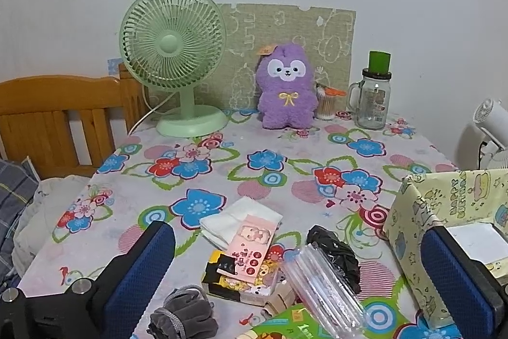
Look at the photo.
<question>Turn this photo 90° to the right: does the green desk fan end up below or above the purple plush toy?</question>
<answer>above</answer>
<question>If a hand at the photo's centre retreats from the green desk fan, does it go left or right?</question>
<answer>right</answer>
